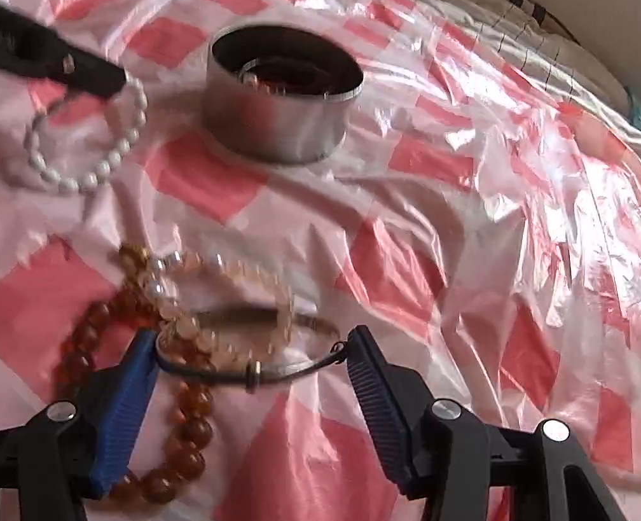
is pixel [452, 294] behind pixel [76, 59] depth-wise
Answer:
Yes.
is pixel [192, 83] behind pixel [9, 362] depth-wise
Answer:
Yes.
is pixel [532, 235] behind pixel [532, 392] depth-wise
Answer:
Yes.
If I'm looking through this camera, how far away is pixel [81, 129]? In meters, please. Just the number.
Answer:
0.173
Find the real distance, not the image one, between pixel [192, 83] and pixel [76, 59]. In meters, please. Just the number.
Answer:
0.133
